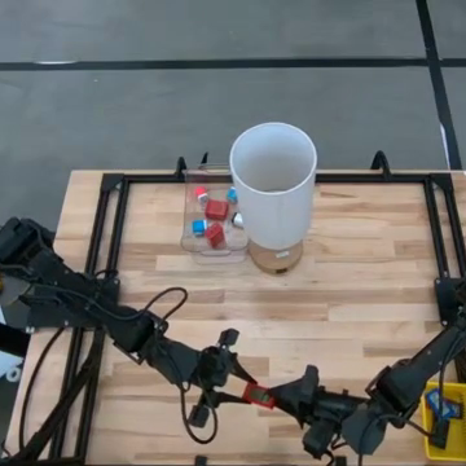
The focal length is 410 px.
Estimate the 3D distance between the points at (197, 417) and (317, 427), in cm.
20.3
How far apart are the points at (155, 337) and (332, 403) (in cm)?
32.1
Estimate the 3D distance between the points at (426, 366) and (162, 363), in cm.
42.1
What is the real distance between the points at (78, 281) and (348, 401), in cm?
49.6
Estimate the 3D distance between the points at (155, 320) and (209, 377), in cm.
13.3
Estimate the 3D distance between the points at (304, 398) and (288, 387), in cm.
8.4
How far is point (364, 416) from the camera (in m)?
0.622
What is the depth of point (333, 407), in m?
0.705
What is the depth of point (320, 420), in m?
0.691
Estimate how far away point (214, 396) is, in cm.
72.7
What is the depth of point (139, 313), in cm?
70.5
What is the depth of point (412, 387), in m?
0.673
